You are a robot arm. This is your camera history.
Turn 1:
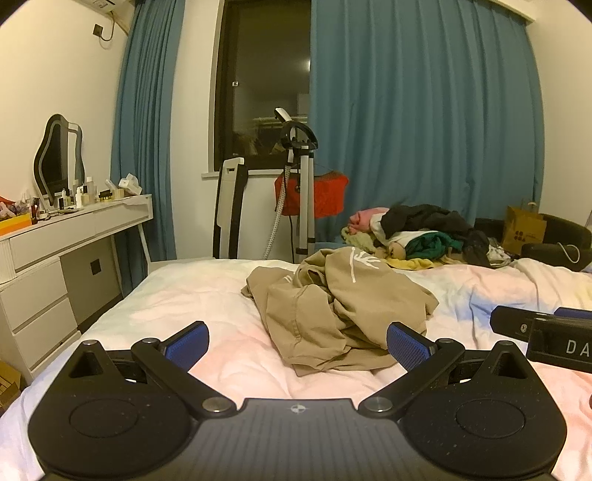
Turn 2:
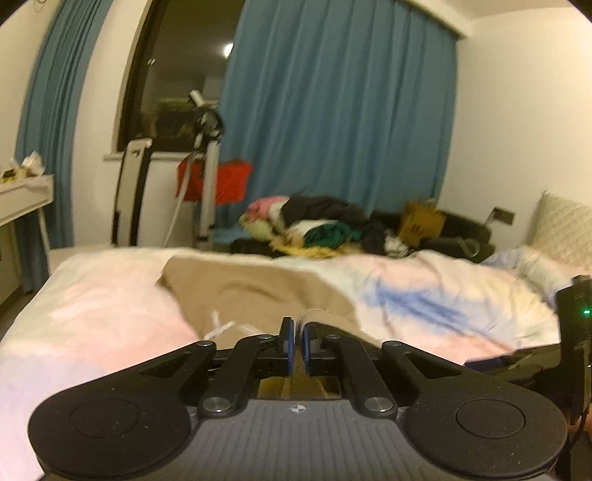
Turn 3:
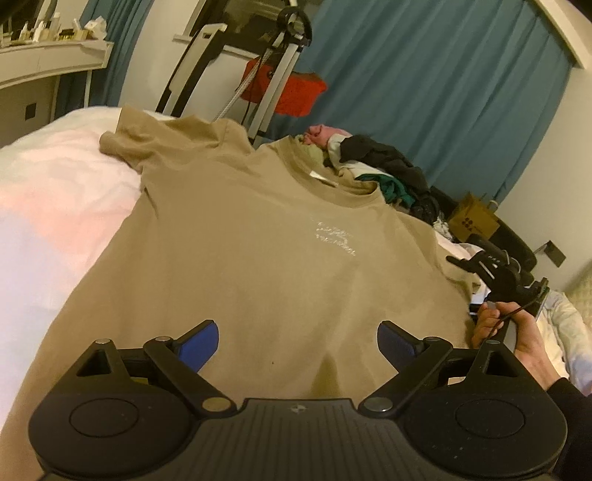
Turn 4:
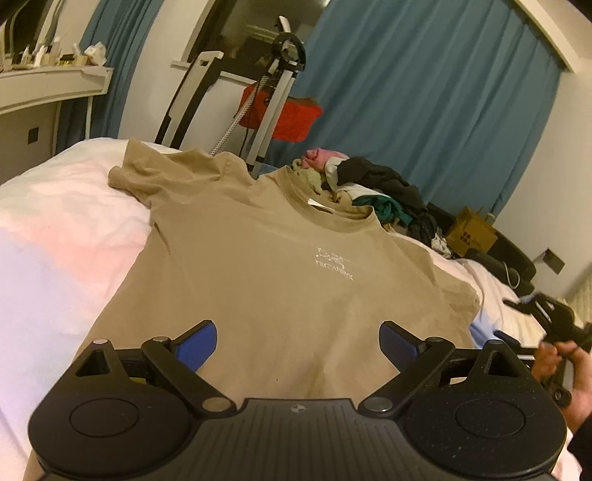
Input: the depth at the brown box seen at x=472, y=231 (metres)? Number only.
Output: 1.49
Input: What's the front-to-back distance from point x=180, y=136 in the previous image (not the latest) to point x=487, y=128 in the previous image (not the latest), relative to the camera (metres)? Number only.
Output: 1.00
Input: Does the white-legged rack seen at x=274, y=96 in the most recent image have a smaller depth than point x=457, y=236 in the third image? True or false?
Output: True
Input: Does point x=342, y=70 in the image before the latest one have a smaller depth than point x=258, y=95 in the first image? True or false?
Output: True
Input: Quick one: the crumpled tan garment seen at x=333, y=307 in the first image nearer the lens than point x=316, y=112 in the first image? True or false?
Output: True
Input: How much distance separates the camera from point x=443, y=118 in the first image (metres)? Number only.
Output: 1.38
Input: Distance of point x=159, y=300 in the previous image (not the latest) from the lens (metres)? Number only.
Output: 0.17
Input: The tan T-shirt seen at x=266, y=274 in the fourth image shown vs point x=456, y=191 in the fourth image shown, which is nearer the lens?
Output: tan T-shirt seen at x=266, y=274 in the fourth image shown
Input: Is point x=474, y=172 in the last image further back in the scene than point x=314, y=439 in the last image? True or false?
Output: True
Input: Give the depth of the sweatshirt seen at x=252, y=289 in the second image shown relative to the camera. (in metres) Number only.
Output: 0.48
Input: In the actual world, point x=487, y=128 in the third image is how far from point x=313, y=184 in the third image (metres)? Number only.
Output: 1.65
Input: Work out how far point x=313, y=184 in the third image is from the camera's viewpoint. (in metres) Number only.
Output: 0.47
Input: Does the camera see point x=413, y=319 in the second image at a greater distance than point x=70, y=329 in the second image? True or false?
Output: True
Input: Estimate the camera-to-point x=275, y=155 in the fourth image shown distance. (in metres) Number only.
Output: 1.42
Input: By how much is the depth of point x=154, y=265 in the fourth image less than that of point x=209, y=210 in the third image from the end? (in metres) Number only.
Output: 0.82
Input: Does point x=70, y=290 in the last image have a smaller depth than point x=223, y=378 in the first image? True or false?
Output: True
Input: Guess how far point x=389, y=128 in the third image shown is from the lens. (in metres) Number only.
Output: 1.38
